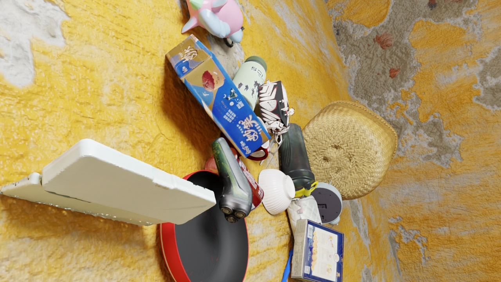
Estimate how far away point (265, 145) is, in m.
0.866
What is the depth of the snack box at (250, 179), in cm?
71.4
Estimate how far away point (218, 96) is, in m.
0.646
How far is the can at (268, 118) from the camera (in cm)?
98.8
